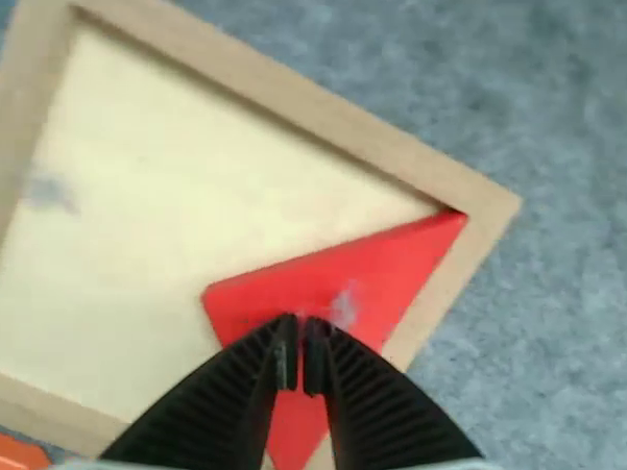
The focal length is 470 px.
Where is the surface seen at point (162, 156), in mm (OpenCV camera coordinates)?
(-37, -19, 117)

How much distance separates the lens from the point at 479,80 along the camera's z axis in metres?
0.110

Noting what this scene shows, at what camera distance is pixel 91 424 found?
0.448 feet

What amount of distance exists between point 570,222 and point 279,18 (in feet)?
0.289

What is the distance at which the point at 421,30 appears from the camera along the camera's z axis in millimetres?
108

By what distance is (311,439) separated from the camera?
133 millimetres

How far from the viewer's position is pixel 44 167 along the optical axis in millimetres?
118

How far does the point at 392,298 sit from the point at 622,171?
0.214ft

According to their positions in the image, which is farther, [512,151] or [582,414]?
[582,414]

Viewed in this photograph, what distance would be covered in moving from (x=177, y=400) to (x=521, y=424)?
0.342 ft

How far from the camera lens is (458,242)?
113 mm

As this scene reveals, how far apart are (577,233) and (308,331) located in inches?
2.92

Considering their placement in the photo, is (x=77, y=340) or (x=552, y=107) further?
(x=77, y=340)

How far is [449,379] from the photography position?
136 millimetres

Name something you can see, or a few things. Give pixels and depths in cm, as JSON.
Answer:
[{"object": "tray", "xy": [295, 95], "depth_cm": 10.5}, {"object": "red triangle", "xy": [341, 286], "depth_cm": 11.7}]

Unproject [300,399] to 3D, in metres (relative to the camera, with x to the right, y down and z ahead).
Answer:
(-0.003, 0.045, 0.128)

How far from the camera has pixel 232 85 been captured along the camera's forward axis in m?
0.104

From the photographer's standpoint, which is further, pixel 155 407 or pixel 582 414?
pixel 582 414
